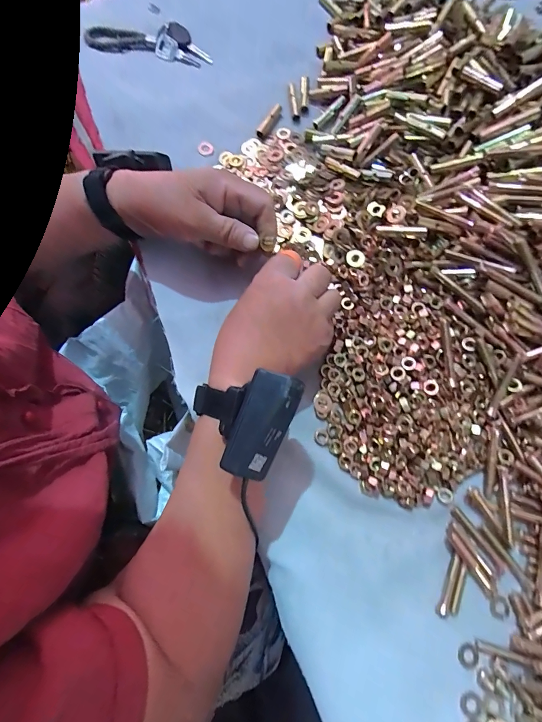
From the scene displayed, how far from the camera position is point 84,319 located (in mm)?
442

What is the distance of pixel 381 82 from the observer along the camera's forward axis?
364 mm

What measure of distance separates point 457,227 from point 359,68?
222 mm

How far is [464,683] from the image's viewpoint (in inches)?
10.26

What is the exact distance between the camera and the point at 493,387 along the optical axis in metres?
0.30

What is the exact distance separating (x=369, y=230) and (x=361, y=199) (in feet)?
0.13

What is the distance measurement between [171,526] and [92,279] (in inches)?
12.33

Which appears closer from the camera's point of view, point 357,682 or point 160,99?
point 357,682

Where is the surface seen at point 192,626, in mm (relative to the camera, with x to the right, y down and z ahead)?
(-51, 172, 221)

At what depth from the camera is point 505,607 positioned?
0.28m

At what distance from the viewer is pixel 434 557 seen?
10.96 inches

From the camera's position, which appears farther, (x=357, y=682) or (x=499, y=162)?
(x=499, y=162)

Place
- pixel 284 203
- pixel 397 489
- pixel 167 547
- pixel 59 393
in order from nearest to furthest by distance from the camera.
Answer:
1. pixel 167 547
2. pixel 397 489
3. pixel 59 393
4. pixel 284 203

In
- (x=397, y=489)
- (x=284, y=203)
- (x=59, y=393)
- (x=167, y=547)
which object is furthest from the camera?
(x=284, y=203)

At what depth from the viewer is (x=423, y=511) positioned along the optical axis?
289mm

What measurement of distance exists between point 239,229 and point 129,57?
29.6 centimetres

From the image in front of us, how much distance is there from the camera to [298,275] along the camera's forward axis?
28.2cm

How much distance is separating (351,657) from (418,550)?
0.308 ft

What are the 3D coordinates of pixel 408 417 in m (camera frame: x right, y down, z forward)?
(0.115, 0.047, 0.286)

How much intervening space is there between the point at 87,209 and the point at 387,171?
293 mm

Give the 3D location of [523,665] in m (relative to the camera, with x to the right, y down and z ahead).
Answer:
(0.189, 0.228, 0.257)

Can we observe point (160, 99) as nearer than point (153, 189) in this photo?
No

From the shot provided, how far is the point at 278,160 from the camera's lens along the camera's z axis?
36.8 centimetres
